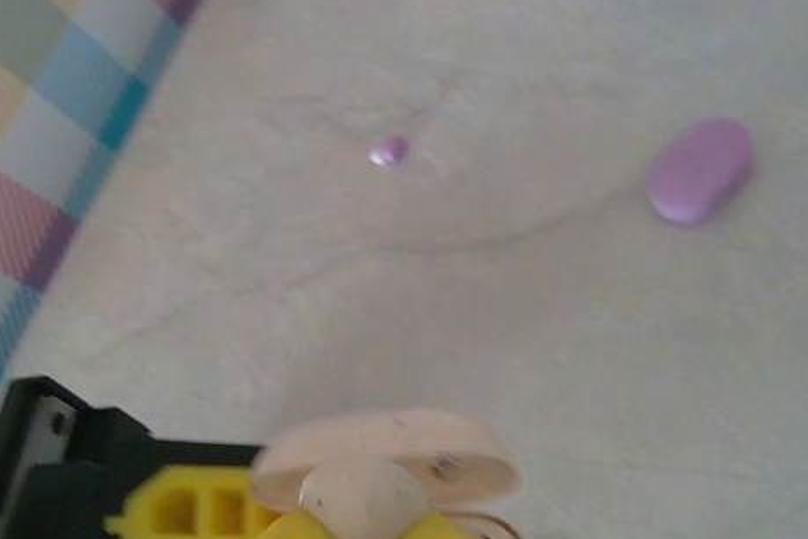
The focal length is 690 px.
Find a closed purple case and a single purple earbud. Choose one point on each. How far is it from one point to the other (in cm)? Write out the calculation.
Closed purple case: pixel (702, 170), depth ≈ 36.4 cm
Single purple earbud: pixel (389, 149), depth ≈ 50.0 cm
Difference across the image ≈ 16.6 cm
Depth difference = 50.0 − 36.4 = 13.6 cm
Total distance = √(difference across the image² + depth difference²) = √(16.6² + 13.6²) = 21.5 cm
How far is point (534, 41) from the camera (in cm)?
48.9
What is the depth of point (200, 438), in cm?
48.6
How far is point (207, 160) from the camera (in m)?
0.615
